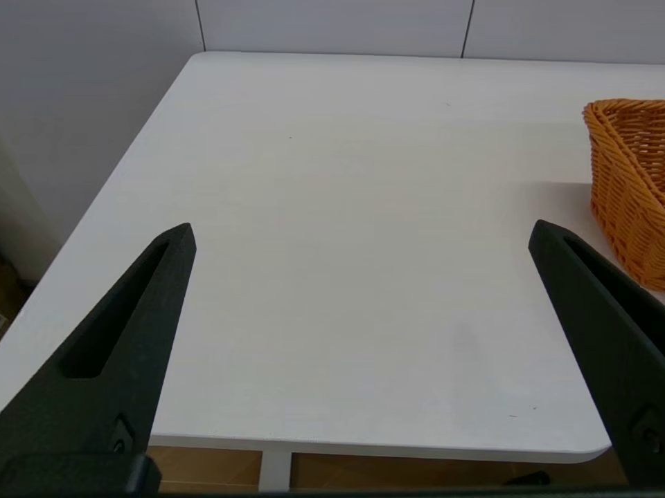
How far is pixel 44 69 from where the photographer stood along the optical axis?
2.267 feet

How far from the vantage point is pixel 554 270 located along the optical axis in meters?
0.111

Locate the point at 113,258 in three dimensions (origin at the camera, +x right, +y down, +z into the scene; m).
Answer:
(-0.183, 0.008, 0.375)

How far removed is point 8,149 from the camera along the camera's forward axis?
0.802m

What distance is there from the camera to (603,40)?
26.15 inches

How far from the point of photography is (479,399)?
0.957ft

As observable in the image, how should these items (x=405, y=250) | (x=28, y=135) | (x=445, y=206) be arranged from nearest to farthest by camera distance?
(x=405, y=250) < (x=445, y=206) < (x=28, y=135)

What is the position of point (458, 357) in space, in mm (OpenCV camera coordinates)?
(89, 77, 314)

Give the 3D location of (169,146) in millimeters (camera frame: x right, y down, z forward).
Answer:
(-180, -113, 495)

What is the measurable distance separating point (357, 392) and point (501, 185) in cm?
28.1

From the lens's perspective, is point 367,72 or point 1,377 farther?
point 367,72

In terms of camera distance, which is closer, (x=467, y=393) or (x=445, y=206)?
(x=467, y=393)

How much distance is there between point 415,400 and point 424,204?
8.14 inches

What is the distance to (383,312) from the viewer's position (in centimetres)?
34.2

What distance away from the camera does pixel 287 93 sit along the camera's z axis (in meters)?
0.591

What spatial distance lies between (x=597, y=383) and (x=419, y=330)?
240mm

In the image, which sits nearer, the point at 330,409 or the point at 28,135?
the point at 330,409

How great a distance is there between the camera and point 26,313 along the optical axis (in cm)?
33.4

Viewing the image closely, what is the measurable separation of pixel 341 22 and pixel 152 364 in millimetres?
657

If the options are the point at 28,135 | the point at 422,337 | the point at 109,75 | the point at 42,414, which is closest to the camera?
the point at 42,414

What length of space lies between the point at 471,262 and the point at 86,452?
1.165 feet

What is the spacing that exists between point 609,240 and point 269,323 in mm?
309

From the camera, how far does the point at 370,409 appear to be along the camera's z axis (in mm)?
286
